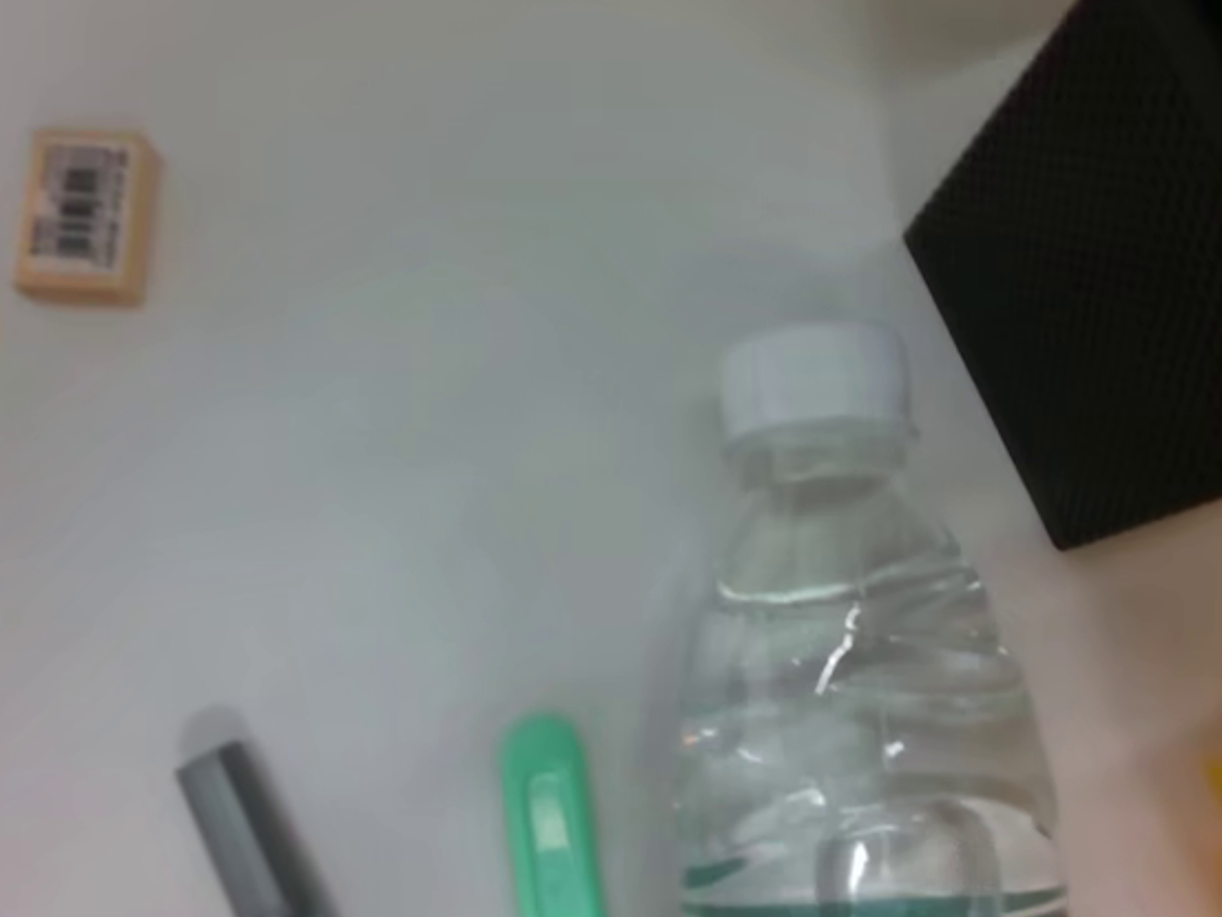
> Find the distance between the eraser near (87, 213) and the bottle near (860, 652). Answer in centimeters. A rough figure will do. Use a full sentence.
From the eraser near (87, 213) to the bottle near (860, 652) it is 16cm.
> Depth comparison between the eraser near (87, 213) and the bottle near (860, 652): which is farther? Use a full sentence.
Comparing how far the eraser near (87, 213) and the bottle near (860, 652) are from the camera, the farther is the eraser.
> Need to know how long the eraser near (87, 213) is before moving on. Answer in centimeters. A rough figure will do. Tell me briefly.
Physically, the eraser near (87, 213) is about 3cm in length.
